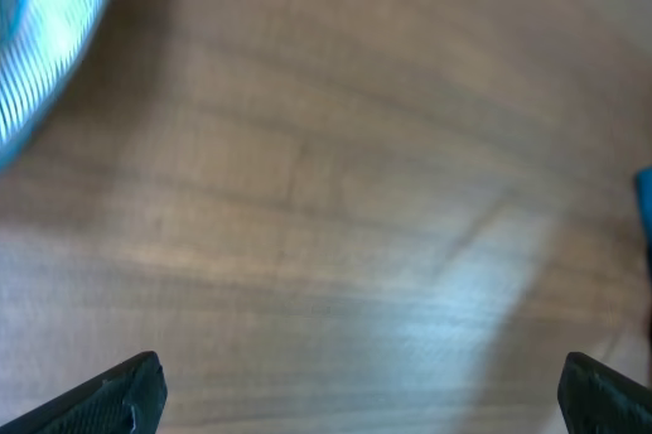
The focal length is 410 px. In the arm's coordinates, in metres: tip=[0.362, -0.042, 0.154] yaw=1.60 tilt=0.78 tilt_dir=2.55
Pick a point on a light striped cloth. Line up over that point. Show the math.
Light striped cloth: pixel (13, 76)
Where the gripper would land: (217, 321)
Gap right in the picture ≈ -0.091 m
Gap up in the picture ≈ 0.096 m
Picture right, in the arm's axes = (cos(yaw), sin(yaw)) = (cos(1.60), sin(1.60)) = (-0.029, 1.000)
Picture up, in the arm's axes = (-sin(yaw), cos(yaw)) = (-1.000, -0.029)
Move = gap right × picture right + gap up × picture up = -0.091 × (-0.029, 1.000) + 0.096 × (-1.000, -0.029) = (-0.093, -0.094) m
Goal = tip + move = (0.362, -0.042) + (-0.093, -0.094) = (0.269, -0.136) m
Distance to move = √((-0.093)² + (-0.094)²) = 0.132 m
Lined up before the move (within 0.02 m)? 0.132 ≥ 0.02, so no
